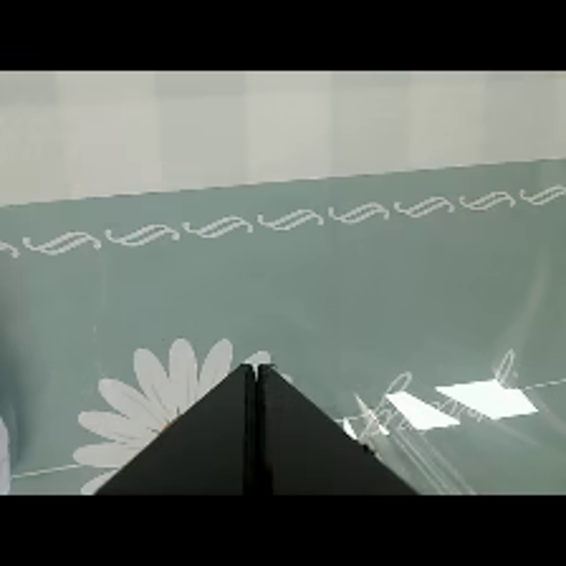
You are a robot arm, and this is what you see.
Report the depth difference of point (x=559, y=329) with respect to point (x=69, y=221). Round it.
About 8 centimeters
What's the range from the camera to point (x=536, y=87)? Round it.
About 29 centimeters
What's the distance from my viewpoint to point (x=41, y=122)? Round it.
About 24 centimeters
Give me the depth of point (x=117, y=400). Round it.
About 29 centimeters
how far apart point (x=559, y=329) and point (x=29, y=334)
Round it.
About 28 centimeters
Tell me the distance between the camera and point (x=29, y=334). Round it.
About 27 centimeters
What's the 3D distance point (x=41, y=122) to point (x=536, y=87)? Round it.
About 23 centimeters
